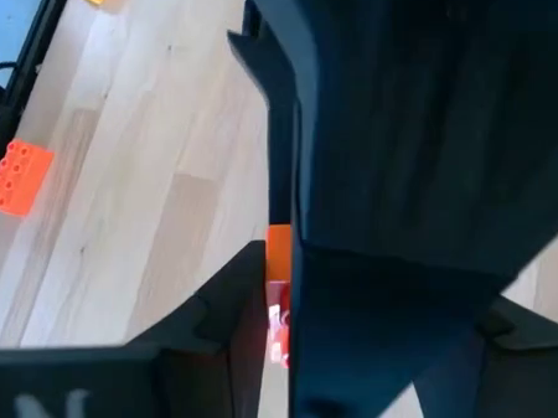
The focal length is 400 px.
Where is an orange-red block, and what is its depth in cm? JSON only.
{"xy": [24, 165], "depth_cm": 35.9}
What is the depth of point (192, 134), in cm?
35.0
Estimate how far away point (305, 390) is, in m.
0.071
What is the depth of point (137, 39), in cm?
38.8
